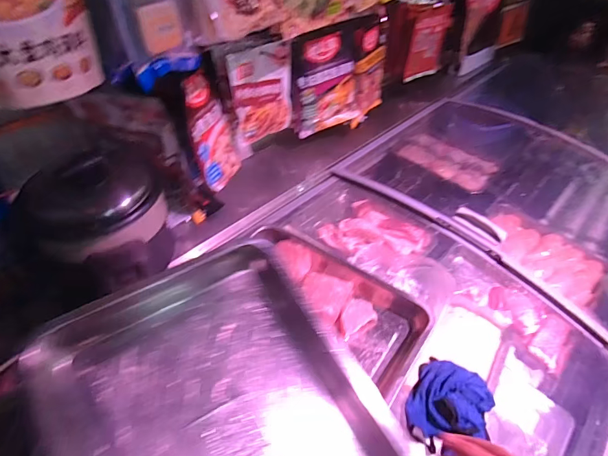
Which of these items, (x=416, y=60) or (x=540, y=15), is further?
(x=540, y=15)

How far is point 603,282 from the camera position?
3.630 ft

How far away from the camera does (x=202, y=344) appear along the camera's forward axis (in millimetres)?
453

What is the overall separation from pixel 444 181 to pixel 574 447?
2.861 ft

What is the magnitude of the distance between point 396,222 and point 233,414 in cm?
87.7

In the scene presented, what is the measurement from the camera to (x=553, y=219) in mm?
1366

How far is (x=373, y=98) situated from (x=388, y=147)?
362mm

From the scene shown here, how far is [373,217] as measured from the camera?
1.228m

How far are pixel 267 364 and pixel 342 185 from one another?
938 millimetres

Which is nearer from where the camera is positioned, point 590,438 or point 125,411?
point 125,411

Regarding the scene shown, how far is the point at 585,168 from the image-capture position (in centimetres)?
150.3

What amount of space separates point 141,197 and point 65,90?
18.5 cm

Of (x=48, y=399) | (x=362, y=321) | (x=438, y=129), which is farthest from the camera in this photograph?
(x=438, y=129)

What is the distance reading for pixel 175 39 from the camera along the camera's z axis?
540 millimetres

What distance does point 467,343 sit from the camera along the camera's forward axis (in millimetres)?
845

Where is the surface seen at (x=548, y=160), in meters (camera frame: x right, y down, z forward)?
(0.956, -0.265, 1.510)

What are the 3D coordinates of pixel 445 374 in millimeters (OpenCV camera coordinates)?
(219, 226, 595)

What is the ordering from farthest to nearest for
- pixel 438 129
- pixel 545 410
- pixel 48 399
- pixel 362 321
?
pixel 438 129 → pixel 545 410 → pixel 362 321 → pixel 48 399

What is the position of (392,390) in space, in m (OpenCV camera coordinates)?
(0.124, 0.229, 0.542)

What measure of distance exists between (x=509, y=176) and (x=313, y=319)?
132.1 cm

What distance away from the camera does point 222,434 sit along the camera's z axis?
413mm

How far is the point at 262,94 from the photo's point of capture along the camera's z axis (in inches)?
32.13

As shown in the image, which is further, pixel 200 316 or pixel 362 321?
pixel 362 321
